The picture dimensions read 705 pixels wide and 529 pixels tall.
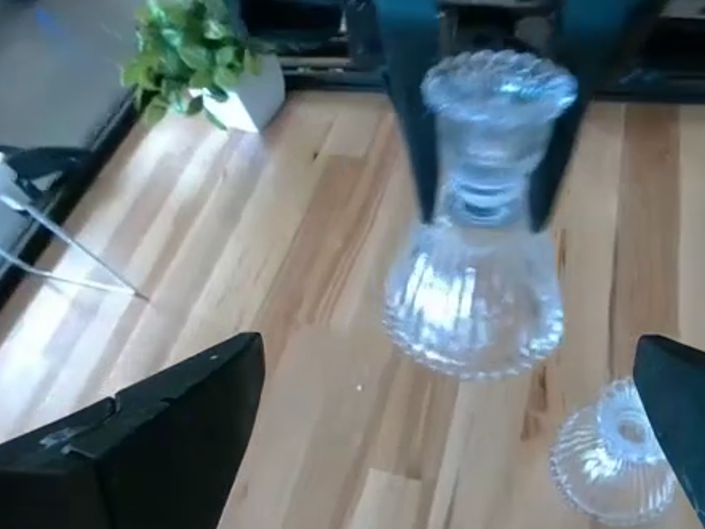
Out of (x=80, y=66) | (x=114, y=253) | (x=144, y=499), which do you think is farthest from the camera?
(x=80, y=66)

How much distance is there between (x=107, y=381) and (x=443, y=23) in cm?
37.3

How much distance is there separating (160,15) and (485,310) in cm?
38.6

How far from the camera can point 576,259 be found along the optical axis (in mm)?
370

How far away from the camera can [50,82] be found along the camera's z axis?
2484 mm

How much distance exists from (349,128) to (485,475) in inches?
13.44

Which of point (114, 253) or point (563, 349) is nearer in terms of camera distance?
point (563, 349)

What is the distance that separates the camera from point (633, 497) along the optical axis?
277mm

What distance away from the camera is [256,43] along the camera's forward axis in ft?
0.688

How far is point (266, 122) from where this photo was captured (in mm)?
539

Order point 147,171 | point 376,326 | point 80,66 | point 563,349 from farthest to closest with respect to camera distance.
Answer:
point 80,66 > point 147,171 > point 376,326 > point 563,349

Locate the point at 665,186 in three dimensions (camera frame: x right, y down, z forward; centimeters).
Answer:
(24.7, -6.2, 38.4)

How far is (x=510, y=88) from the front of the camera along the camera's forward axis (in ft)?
0.447

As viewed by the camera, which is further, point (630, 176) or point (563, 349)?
point (630, 176)

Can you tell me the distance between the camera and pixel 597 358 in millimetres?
326

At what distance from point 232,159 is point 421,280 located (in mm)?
396

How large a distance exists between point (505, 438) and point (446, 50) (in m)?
0.243

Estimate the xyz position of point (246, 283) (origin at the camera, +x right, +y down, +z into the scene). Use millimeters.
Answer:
(-85, 16, 436)

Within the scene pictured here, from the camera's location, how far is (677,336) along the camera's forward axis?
0.319m

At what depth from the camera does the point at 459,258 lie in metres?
0.161

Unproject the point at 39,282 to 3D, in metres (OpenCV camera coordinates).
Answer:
(-0.282, 0.017, 0.497)

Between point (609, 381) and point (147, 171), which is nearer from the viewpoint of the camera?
point (609, 381)

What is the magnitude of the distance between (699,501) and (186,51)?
1.495 feet
